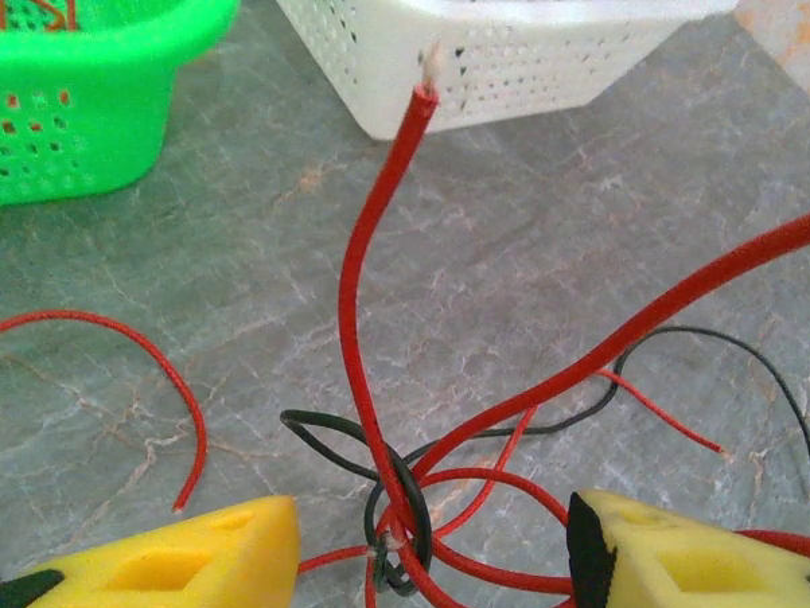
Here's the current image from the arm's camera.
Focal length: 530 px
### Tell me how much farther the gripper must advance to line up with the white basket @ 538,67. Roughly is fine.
roughly 25 cm

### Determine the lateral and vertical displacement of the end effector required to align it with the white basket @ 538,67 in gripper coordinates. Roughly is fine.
right 6 cm / up 7 cm

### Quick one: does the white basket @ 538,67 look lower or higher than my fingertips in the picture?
higher

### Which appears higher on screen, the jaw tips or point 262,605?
the jaw tips

